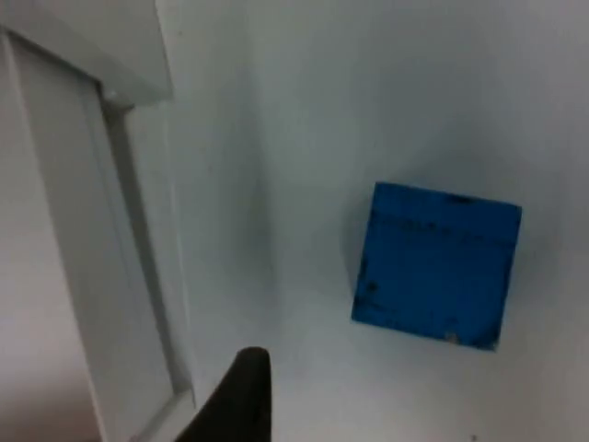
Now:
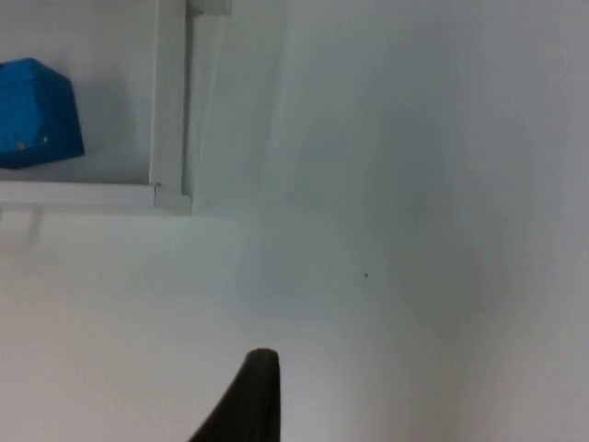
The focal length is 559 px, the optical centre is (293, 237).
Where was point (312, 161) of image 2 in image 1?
[345, 281]
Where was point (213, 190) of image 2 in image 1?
[220, 360]
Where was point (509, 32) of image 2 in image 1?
out of view
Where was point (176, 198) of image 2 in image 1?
[168, 420]
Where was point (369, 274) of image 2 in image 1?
[478, 430]
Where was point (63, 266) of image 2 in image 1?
out of view
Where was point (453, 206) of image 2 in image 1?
[575, 296]
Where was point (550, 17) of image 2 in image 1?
out of view
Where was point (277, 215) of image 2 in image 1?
[318, 373]
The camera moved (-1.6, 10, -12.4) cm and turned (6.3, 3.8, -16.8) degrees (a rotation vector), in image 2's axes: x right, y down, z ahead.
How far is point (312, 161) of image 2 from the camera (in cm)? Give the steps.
Same point in image 1: (345, 281)
Lens distortion: small
Corrected for the turn = (345, 281) rotated by (-6.3, -3.8, 16.8) degrees = (285, 351)
Parallax in y = 351 − 161 = 190 px
Pixels from centre = 351 − 237 = 114 px
Depth = (focal length × move down − pixels from centre × move ahead) / parallax = (559 × 10 − 114 × (-12.4)) / 190 = (5590 − (-1413.6)) / 190 = 7003.6 / 190 = 36.9 cm
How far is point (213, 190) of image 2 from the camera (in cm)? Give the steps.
Same point in image 1: (220, 360)
Lens distortion: small
Corrected for the turn = (220, 360) rotated by (-6.3, -3.8, 16.8) degrees = (137, 394)
Parallax in y = 394 − 190 = 204 px
Pixels from centre = 394 − 237 = 157 px
Depth = (focal length × move down − pixels from centre × move ahead) / parallax = (559 × 10 − 157 × (-12.4)) / 204 = (5590 − (-1946.8)) / 204 = 7536.8 / 204 = 36.9 cm
